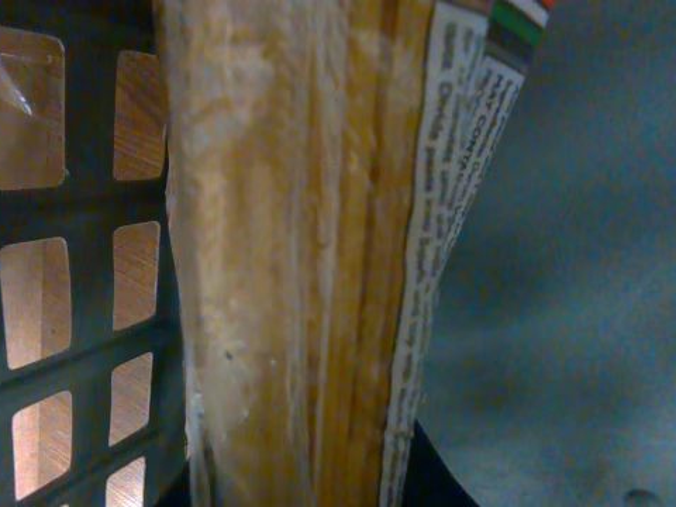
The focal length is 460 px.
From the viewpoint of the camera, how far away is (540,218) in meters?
0.10

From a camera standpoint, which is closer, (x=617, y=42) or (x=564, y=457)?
(x=617, y=42)

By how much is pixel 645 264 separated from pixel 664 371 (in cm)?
2.2

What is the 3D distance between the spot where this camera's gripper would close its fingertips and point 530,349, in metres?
0.05

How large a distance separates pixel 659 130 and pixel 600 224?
0.02 meters

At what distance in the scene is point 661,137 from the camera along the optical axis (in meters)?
0.08

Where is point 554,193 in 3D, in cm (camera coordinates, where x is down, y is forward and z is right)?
(-1.2, 9.3, 4.3)

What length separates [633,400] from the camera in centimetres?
9.5

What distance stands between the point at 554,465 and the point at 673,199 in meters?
0.06

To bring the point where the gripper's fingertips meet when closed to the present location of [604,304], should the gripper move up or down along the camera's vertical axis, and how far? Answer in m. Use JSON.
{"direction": "up", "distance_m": 0.024}

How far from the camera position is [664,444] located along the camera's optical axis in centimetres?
9.5

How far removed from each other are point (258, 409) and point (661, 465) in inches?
3.51

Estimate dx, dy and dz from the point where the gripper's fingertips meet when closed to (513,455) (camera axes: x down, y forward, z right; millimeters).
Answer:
(14, 14, 46)

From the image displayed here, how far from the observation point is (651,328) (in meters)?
0.09

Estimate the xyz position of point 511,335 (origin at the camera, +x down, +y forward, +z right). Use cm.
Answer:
(1.8, 10.3, 3.9)

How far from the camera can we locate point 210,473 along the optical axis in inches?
2.36

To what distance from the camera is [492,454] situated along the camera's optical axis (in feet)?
0.36

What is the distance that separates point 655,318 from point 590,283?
0.042ft

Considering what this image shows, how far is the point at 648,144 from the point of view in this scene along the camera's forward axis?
8.5 centimetres

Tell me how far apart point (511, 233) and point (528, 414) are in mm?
42

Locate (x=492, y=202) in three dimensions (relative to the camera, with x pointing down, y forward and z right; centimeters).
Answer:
(-1.1, 9.9, 3.3)

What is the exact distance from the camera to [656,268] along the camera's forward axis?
89 mm

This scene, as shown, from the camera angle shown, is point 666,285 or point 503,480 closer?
point 666,285
